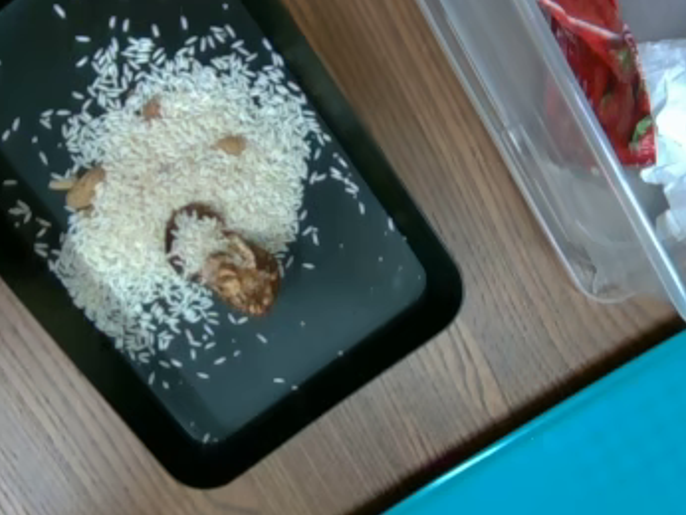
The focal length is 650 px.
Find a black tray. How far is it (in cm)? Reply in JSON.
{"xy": [371, 302], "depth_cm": 36.6}
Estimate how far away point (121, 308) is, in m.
0.354
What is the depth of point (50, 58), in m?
0.323
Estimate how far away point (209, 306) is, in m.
0.357
